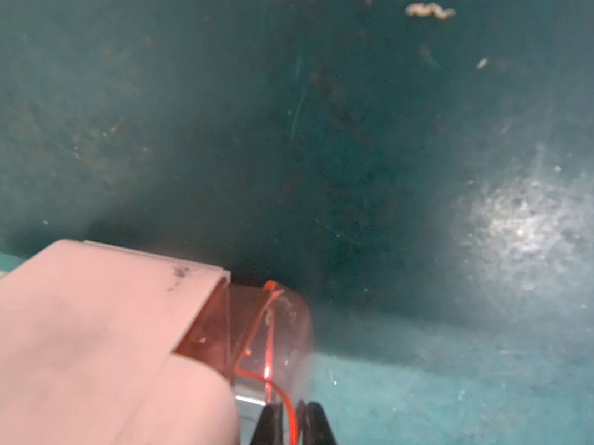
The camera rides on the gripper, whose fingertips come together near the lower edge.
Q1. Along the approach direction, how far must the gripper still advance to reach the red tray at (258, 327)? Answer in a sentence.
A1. To be level with the red tray at (258, 327), the gripper must still advance 0.5 inches.

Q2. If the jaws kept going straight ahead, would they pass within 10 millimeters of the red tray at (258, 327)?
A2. no

